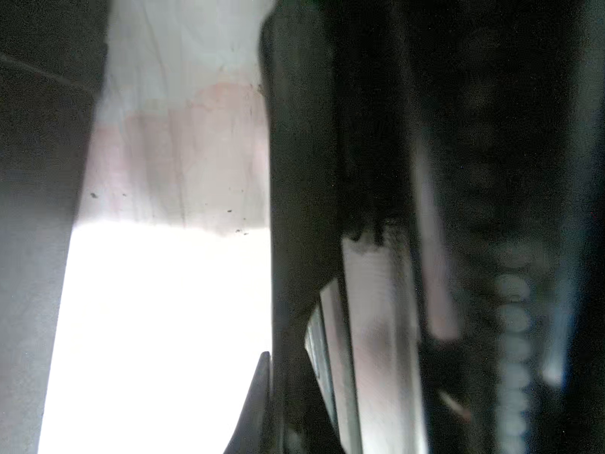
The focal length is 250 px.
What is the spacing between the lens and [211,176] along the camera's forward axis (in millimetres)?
110

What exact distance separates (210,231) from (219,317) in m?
0.044

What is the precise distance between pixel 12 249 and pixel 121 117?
6.3cm

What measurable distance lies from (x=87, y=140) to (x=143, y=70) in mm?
36

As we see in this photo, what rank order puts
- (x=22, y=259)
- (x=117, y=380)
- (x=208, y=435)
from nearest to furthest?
(x=22, y=259) < (x=117, y=380) < (x=208, y=435)

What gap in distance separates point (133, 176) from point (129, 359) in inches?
3.32

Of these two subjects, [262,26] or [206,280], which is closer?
[262,26]

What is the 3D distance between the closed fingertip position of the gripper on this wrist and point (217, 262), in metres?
0.054

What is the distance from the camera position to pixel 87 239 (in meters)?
0.100

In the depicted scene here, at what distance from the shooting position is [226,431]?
15.1 cm

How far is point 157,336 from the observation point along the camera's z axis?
4.75 inches

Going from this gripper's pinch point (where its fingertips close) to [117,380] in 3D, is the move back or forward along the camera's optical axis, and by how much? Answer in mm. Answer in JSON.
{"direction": "forward", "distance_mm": 25}

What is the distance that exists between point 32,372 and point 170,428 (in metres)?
0.072

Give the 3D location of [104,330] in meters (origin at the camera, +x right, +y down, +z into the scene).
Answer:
(-0.092, 0.045, 0.112)

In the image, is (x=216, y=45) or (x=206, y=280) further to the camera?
(x=206, y=280)

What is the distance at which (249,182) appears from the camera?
11.6 centimetres

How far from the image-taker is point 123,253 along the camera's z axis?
0.347 ft

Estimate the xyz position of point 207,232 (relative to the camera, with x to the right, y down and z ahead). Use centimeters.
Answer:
(-4.5, 0.2, 11.5)

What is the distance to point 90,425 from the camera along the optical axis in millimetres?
122

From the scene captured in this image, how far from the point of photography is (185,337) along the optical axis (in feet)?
0.412

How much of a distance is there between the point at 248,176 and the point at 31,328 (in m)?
0.110

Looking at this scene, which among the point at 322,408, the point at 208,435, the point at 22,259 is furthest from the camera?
the point at 208,435

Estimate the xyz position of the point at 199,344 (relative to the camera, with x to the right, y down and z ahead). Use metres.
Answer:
(-0.054, 0.057, 0.129)

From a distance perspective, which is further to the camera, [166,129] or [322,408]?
[166,129]

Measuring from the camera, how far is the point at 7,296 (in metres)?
0.091

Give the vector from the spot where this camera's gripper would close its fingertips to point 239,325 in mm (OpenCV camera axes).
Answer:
(-27, 0, 39)

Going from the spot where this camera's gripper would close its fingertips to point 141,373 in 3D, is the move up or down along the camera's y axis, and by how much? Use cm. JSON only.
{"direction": "down", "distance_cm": 2.0}
